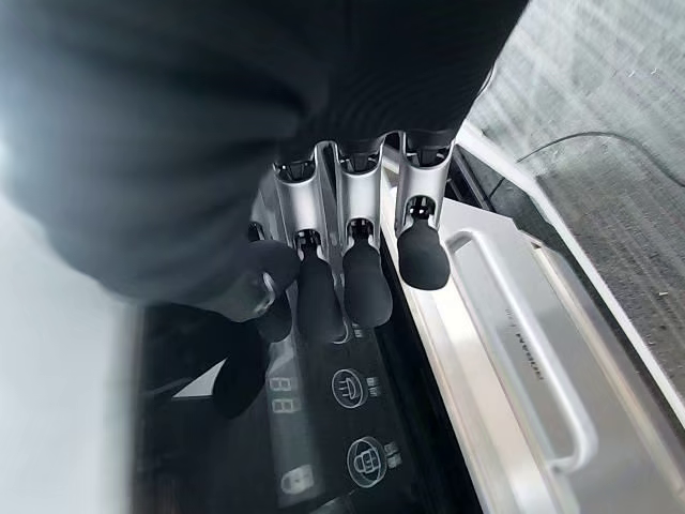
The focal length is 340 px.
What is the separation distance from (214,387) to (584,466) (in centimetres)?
23.6

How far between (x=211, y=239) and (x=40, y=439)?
3.97 inches

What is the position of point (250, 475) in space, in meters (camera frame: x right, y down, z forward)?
(-0.032, 0.086, 0.144)

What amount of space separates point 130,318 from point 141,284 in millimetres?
85

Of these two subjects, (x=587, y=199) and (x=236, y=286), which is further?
(x=587, y=199)

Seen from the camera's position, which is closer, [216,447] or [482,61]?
[482,61]

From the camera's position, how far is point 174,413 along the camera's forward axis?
0.141m

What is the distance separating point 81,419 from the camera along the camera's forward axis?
0.119 m

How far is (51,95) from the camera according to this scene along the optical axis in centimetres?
4.7

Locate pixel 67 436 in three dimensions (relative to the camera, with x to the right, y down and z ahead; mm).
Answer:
(-87, 55, 114)

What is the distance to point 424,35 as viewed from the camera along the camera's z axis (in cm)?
6.3

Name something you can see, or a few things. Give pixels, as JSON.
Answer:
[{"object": "dark control strip", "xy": [353, 428]}]

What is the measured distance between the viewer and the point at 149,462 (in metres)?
0.126

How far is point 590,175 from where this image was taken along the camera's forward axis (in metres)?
0.688

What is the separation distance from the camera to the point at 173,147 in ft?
0.170

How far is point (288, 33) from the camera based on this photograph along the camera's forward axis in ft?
0.169

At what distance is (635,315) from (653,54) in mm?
500
